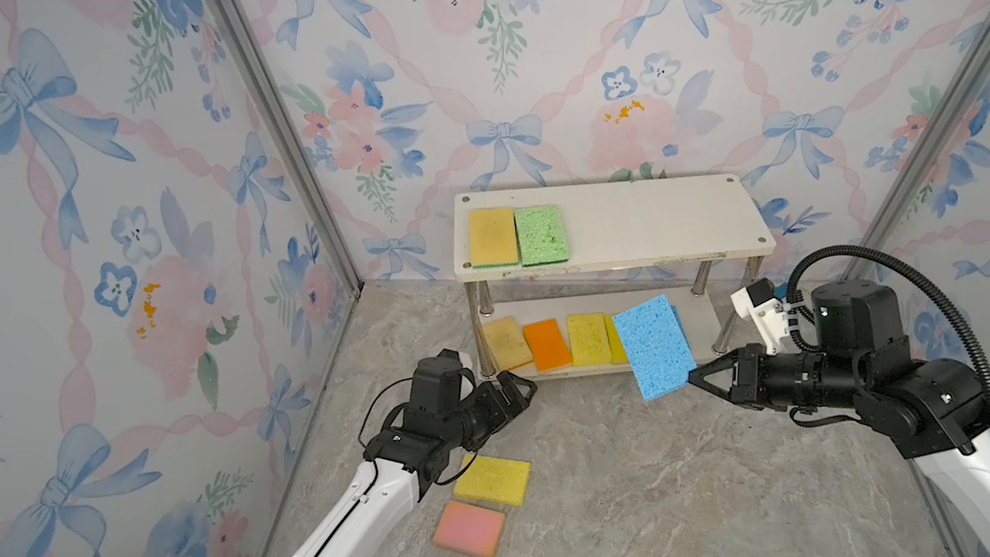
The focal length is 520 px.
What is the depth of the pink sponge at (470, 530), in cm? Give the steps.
True span ≈ 11.1 cm
Endpoints: (438, 523), (501, 538)
Span in the image = √((501 - 438)² + (538 - 523)²) = 65 px
Distance from the camera = focal length · true span / span in the image = 520 · 11.1 / 65 = 88.8 cm
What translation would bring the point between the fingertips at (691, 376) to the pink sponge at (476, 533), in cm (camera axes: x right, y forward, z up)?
-30.6, 21.7, -27.5
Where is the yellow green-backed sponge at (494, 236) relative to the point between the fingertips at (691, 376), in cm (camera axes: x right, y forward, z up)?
-26.6, 15.4, 20.4
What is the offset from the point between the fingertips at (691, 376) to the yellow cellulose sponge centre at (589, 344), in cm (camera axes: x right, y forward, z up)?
-11.2, 38.2, 3.5
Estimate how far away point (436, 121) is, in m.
0.96
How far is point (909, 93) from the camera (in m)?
0.92
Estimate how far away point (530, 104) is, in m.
0.94
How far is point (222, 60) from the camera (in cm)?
80.8
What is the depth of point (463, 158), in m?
1.02
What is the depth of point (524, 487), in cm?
91.0
